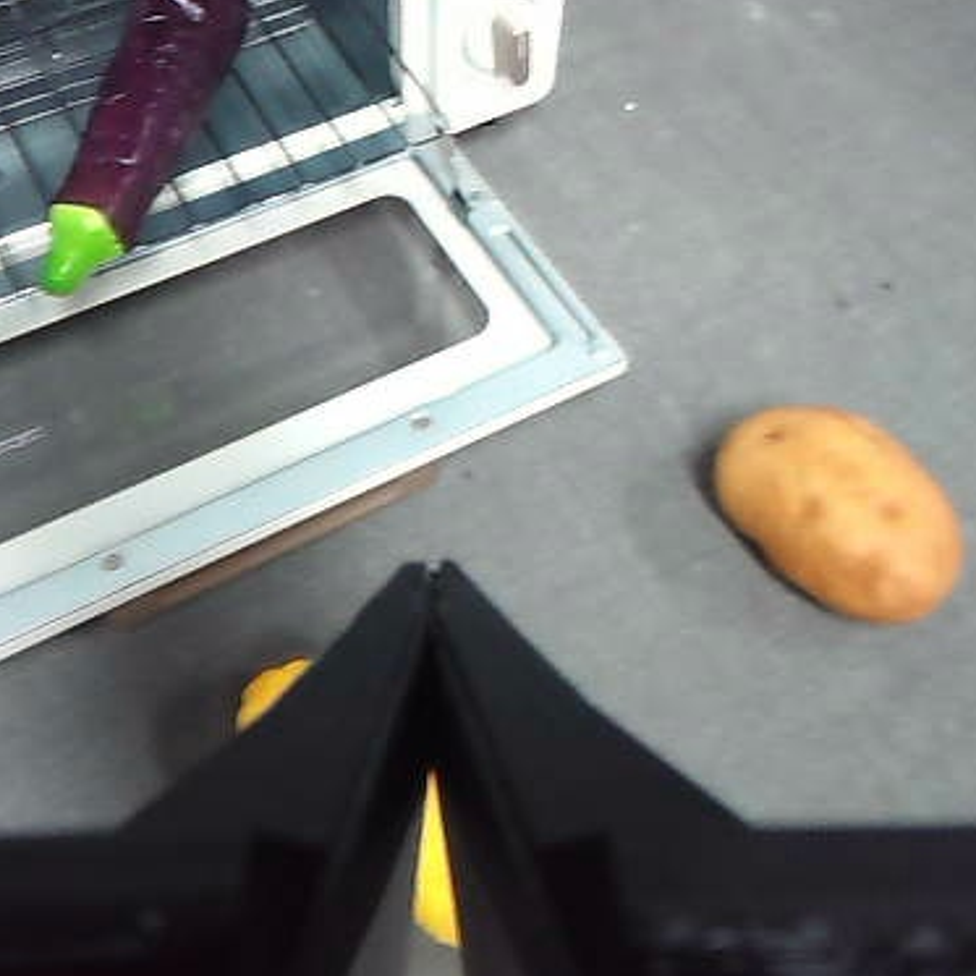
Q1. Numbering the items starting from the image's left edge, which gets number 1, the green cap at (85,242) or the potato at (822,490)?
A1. The green cap.

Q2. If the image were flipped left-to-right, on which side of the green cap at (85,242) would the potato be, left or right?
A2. Left.

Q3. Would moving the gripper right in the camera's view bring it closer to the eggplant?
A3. No.

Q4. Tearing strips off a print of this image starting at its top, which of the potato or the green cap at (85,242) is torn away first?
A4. The green cap.

